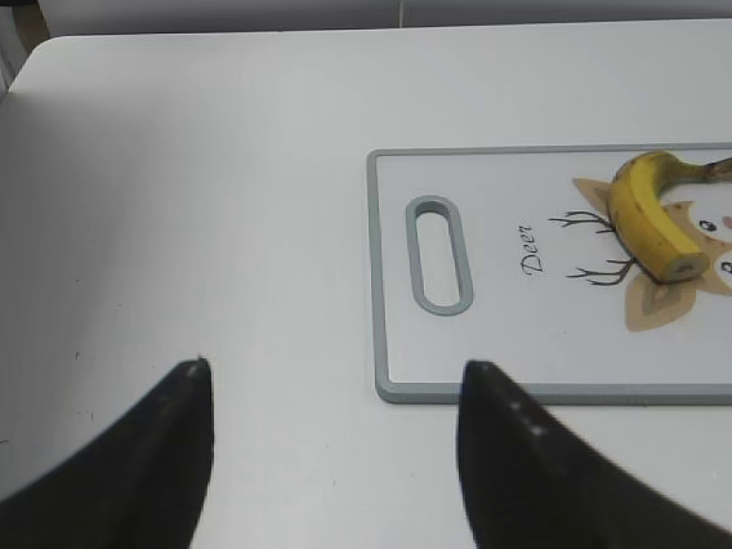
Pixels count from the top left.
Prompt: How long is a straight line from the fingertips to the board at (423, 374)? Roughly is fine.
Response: 11 in

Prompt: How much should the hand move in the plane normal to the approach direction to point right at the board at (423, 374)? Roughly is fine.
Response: 2 in to the right / 6 in down

